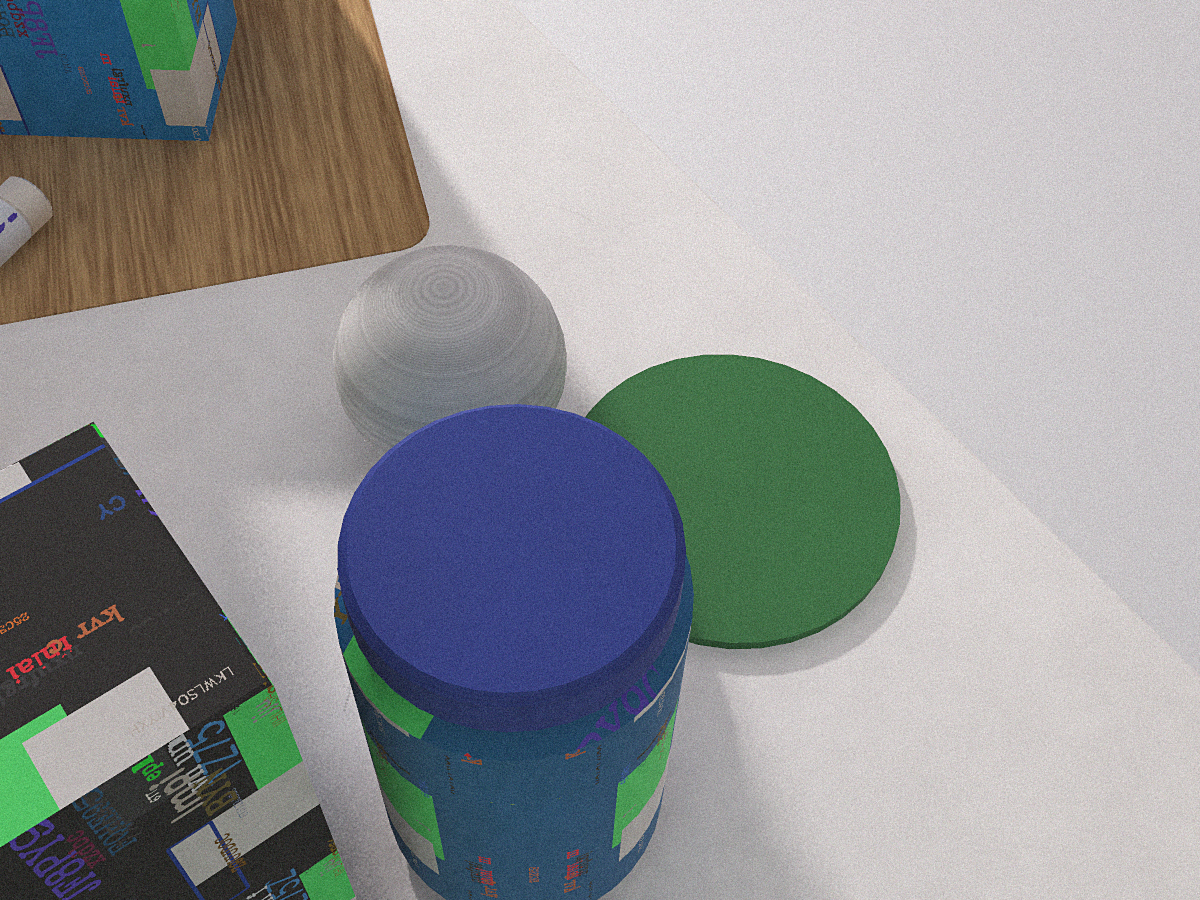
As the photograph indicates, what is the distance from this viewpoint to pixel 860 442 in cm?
44.4

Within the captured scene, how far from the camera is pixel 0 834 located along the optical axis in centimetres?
20.5

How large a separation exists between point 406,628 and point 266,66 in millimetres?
331

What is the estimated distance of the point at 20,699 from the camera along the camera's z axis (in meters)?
0.216

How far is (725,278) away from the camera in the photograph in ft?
1.588

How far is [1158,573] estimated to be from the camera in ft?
4.537

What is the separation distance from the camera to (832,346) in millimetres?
469

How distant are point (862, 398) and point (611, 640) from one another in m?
0.215

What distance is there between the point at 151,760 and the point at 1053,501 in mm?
1314

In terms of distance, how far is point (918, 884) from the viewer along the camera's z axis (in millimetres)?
374

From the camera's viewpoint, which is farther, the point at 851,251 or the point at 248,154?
the point at 851,251

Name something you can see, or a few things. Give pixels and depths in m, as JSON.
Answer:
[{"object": "jar", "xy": [516, 648], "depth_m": 0.263}]

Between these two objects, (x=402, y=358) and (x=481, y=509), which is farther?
(x=402, y=358)

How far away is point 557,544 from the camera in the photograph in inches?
10.85

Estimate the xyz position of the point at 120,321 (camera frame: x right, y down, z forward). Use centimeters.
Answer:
(-15.4, -4.1, 46.8)

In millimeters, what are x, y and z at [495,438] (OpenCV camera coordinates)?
(-21, -2, 289)

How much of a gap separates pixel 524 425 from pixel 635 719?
61mm

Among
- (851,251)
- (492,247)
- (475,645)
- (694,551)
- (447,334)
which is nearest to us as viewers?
(475,645)
